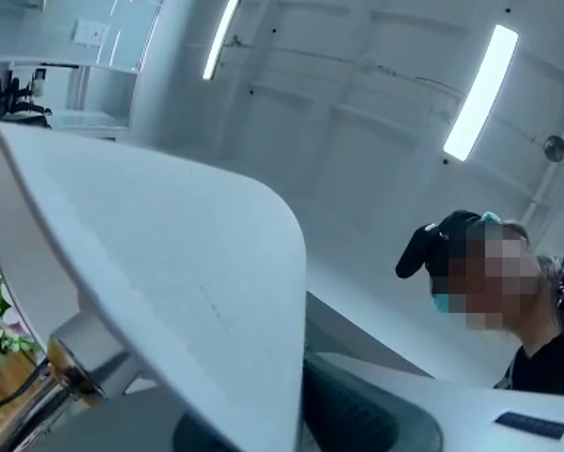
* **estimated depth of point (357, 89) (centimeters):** 225
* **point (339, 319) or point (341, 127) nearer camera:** point (339, 319)
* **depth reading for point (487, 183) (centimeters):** 159
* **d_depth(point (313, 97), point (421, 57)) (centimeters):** 80
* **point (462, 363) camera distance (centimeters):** 117
